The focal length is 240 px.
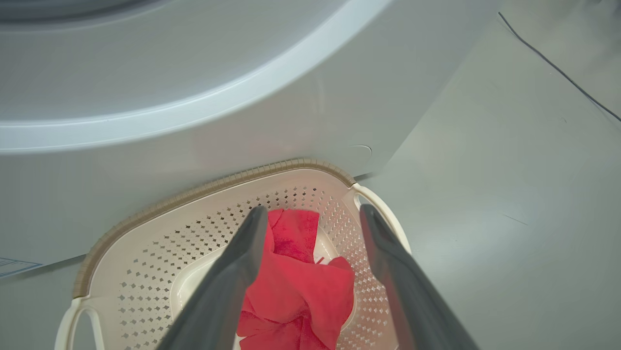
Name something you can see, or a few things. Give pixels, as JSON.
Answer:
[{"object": "red garment", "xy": [300, 287]}]

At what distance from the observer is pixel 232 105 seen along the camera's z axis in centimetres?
14.1
